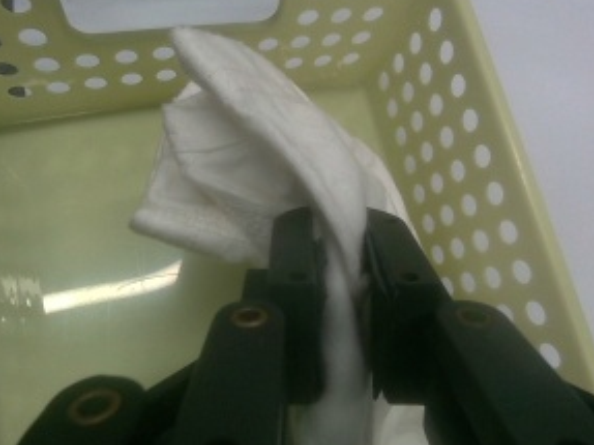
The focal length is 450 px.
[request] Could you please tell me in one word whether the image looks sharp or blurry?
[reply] Blurry
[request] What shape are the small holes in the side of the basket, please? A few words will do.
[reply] Round or oval
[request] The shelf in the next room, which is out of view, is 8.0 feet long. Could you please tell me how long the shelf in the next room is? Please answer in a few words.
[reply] 8.0 feet
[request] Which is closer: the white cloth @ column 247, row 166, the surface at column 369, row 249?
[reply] surface at column 369, row 249
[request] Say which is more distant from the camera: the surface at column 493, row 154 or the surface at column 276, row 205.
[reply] surface at column 493, row 154
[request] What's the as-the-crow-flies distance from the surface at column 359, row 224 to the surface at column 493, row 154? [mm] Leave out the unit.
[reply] 95
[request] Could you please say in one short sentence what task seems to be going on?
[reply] The gripper seems to be picking up a white cloth from, or placing it into, a green basket.
